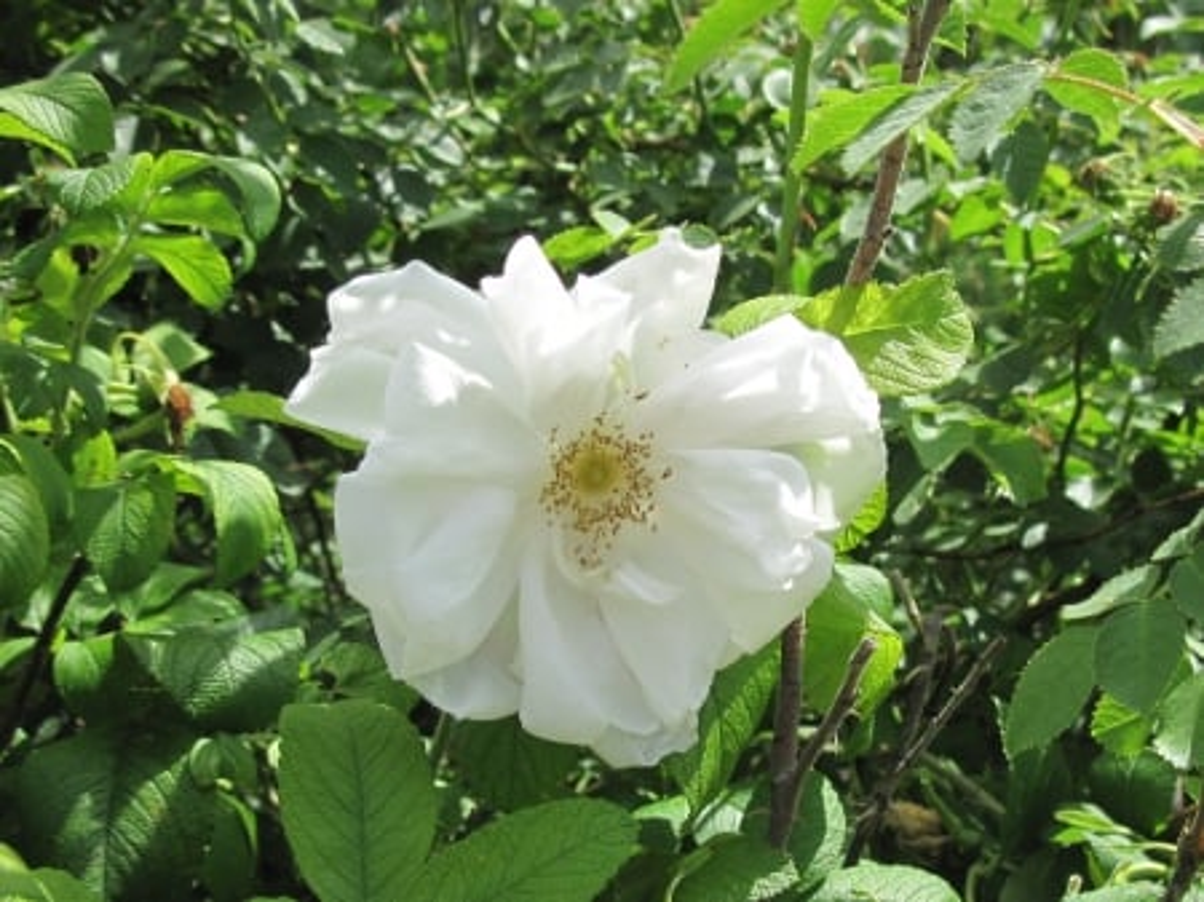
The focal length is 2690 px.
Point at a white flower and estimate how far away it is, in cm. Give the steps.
Pixel: (581, 488)
Edge pixels: (287, 408), (844, 520)
Size in pixels = sqrt((844 - 287)^2 + (520 - 408)^2) = 568 px
Real size: about 8.3 cm
Distance from the camera = focal length * real size / size in pixels = 2690 * 8.3 / 568 = 39.3 cm
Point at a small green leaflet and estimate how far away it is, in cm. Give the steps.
Pixel: (1050, 689)
Edge pixels: (1012, 756), (1090, 627)
Size in pixels = sqrt((1090 - 1012)^2 + (756 - 627)^2) = 151 px
Real size: about 2.6 cm
Distance from the camera = focal length * real size / size in pixels = 2690 * 2.6 / 151 = 46.3 cm
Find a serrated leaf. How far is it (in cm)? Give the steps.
Pixel: (116, 812)
Edge pixels: (22, 766), (202, 855)
Size in pixels = sqrt((202 - 22)^2 + (855 - 766)^2) = 201 px
Real size: about 3.4 cm
Distance from the camera = focal length * real size / size in pixels = 2690 * 3.4 / 201 = 45.5 cm
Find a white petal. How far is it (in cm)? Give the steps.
Pixel: (763, 392)
Edge pixels: (640, 408), (862, 381)
Size in pixels = sqrt((862 - 640)^2 + (408 - 381)^2) = 224 px
Real size: about 3.3 cm
Distance from the camera = focal length * real size / size in pixels = 2690 * 3.3 / 224 = 39.6 cm
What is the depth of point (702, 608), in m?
0.399
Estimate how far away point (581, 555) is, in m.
0.408
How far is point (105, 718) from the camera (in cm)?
47.5
